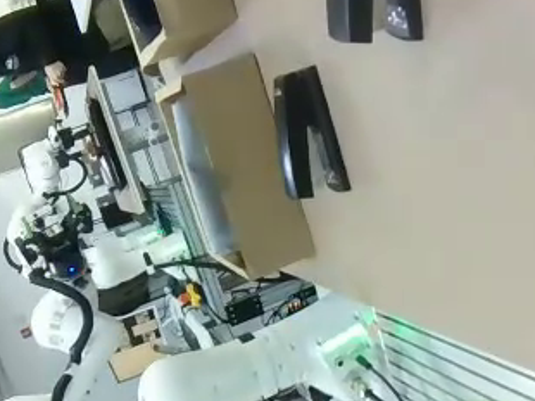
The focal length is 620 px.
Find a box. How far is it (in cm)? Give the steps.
Pixel: (226, 95)
Edge pixels: (203, 71), (268, 271)
Apparent size = √((268 − 203)² + (271 − 71)²) = 210 px
Real size ≈ 23.4 cm
Depth = focal length × real size / apparent size = 620 × 23.4 / 210 = 69.1 cm
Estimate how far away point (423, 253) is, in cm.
48.3
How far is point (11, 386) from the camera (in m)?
5.551
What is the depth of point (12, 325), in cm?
549.8
